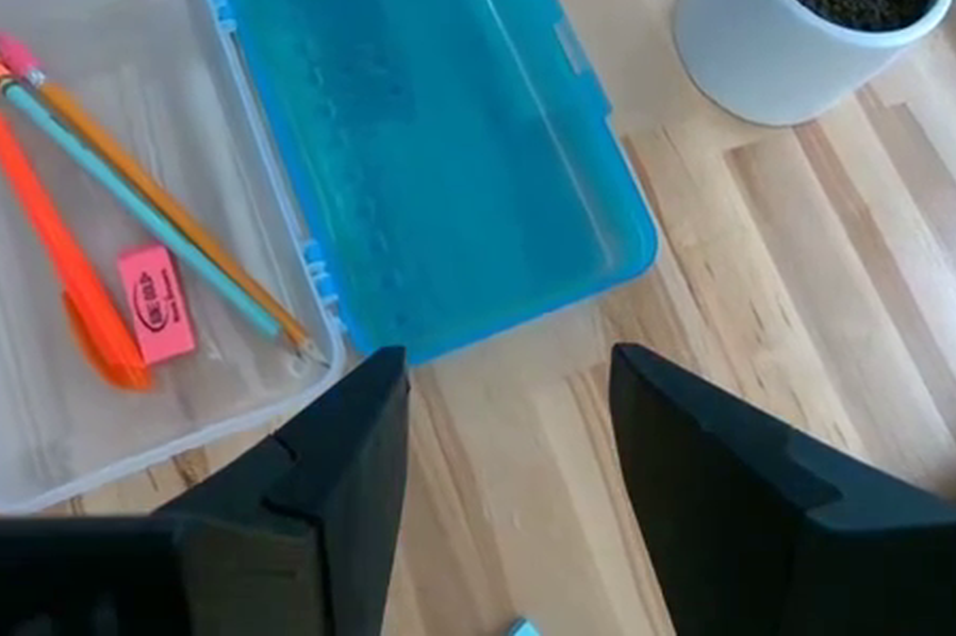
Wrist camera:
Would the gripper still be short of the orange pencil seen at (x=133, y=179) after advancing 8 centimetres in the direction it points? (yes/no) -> Yes.
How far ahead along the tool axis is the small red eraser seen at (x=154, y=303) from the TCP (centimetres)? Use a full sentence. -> Only counting the approach direction, the small red eraser seen at (x=154, y=303) is forward of the fingertip plane by 15.4 centimetres.
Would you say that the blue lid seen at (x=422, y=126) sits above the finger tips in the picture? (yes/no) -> Yes.
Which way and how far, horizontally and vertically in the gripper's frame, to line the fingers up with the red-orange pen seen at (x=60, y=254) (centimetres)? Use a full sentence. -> The sideways and vertical offset from the gripper's axis to the red-orange pen seen at (x=60, y=254) is 17.0 centimetres to the left and 4.1 centimetres down.
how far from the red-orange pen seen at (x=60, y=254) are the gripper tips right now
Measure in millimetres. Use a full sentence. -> From the fingertips, the distance to the red-orange pen seen at (x=60, y=254) comes to 238 millimetres.
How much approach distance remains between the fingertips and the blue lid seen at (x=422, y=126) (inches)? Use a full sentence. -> Projected onto the approach axis, the distance from the fingertips to the blue lid seen at (x=422, y=126) comes to 8.9 inches.
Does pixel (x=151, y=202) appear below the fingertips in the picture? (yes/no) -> No.
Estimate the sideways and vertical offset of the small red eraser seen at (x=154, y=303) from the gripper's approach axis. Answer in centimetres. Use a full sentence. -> In the gripper's own frame, pointing the fingers straight at the small red eraser seen at (x=154, y=303) calls for a shift of 13.1 centimetres to the left and 5.9 centimetres down.
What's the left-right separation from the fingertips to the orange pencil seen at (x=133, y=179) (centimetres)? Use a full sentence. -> The side-to-side move that centers the gripper on the orange pencil seen at (x=133, y=179) is 14.7 centimetres to the left.
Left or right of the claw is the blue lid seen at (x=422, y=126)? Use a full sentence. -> Aligning the TCP with the blue lid seen at (x=422, y=126) requires a shift to the left.
